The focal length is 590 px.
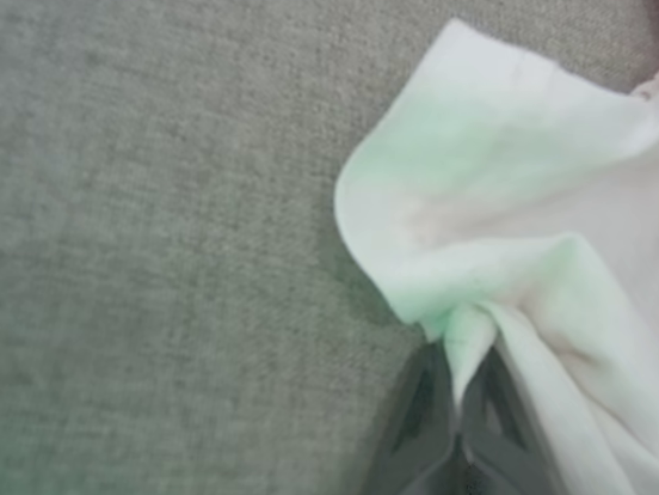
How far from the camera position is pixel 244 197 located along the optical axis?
0.092 meters

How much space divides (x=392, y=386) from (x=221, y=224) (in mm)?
34

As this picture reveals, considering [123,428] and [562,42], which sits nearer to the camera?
[123,428]

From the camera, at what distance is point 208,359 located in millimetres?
83

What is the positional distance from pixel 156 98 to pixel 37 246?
27 millimetres

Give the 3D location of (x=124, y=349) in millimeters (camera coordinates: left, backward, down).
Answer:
(26, -82, 13)

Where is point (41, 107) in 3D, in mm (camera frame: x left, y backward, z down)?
(40, -94, -20)

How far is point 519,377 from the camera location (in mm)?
87

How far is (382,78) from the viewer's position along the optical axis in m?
0.104

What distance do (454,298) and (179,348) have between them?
0.040 metres

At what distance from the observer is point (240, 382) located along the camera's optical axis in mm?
82

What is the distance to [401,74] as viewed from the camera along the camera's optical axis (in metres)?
0.105

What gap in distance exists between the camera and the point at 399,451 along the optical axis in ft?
0.240

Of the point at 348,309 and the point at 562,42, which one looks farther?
the point at 562,42

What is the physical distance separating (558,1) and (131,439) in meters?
0.114

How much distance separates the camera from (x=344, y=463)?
79mm

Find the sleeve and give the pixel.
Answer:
(527,243)
